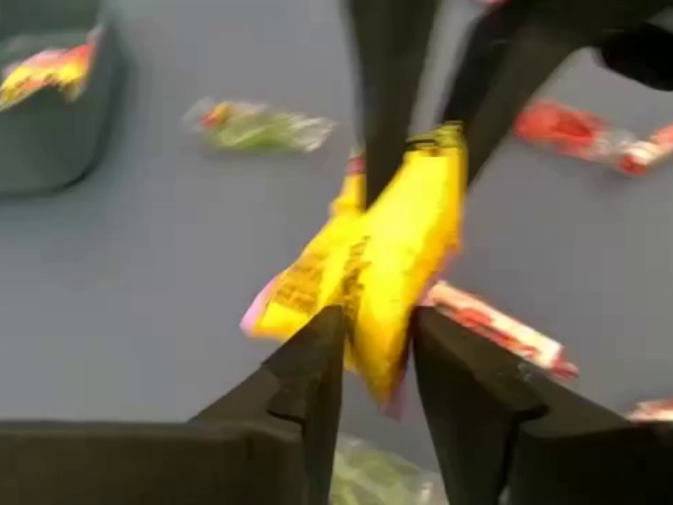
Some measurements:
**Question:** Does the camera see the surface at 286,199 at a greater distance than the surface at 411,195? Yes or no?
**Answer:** Yes.

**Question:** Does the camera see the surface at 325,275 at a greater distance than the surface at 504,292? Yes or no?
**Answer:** No.

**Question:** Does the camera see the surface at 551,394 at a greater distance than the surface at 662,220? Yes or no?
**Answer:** No.

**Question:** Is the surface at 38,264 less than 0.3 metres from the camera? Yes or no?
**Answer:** Yes.

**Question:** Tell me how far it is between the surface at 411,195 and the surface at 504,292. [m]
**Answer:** ~0.112 metres.

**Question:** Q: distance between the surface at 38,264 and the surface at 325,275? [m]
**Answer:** ~0.168 metres.

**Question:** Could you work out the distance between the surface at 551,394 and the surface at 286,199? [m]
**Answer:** ~0.179 metres.

